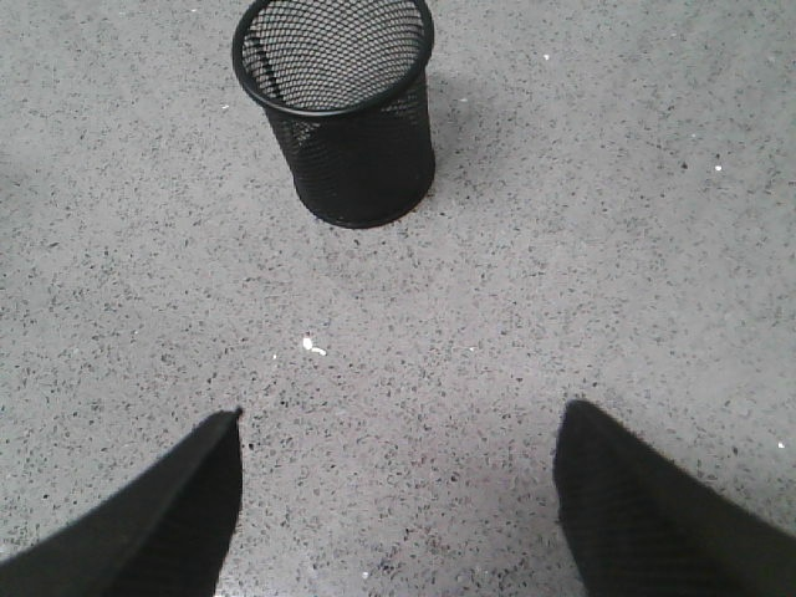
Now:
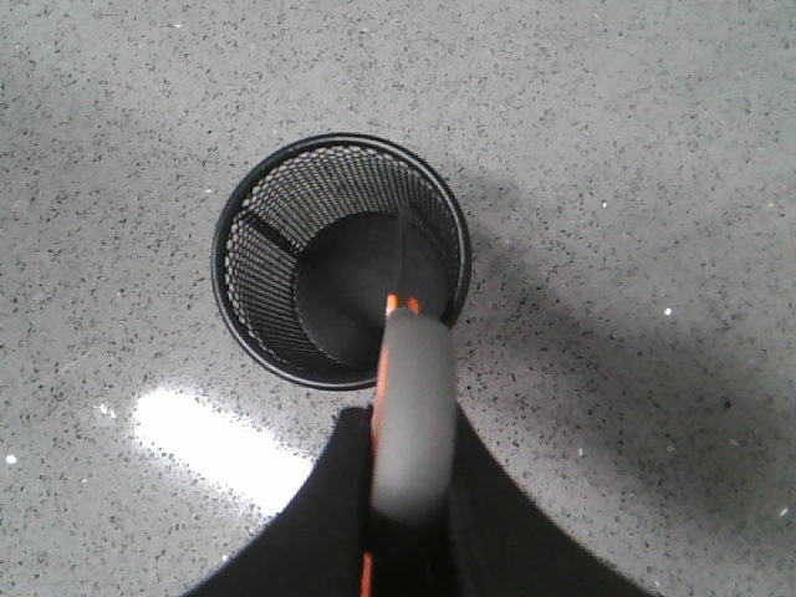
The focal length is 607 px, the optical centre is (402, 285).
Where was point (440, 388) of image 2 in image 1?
moved
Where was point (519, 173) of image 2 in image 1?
[477, 51]
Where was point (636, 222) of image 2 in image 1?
[576, 65]
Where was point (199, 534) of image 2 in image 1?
[246, 353]
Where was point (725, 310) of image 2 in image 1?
[663, 106]
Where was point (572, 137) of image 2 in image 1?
[513, 23]
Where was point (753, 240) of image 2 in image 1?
[670, 60]
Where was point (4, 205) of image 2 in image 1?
[56, 144]
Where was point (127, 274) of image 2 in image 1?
[165, 172]
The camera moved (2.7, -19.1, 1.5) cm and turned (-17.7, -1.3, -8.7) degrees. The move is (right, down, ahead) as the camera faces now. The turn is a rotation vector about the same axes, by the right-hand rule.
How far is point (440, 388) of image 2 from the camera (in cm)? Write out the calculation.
In image 1: it moved, so can't triangulate
Depth by eye ≈ 8.7 cm
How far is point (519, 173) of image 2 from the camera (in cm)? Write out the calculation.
In image 1: (477, 51)
Lens distortion: small
Corrected for the turn = (477, 51) rotated by (17.7, 1.3, 8.7) degrees = (565, -184)
Disparity in y = -184 - 173 = -357 px
Pixels from centre = -184 - 285 = -469 px
Depth = (focal length · move down - pixels from centre · move ahead) / disparity = (607 · (-19.1) - (-469) · 1.5) / (-357) = (-11593.7 - (-703.5)) / (-357) = -10890.2 / (-357) = 30.5 cm
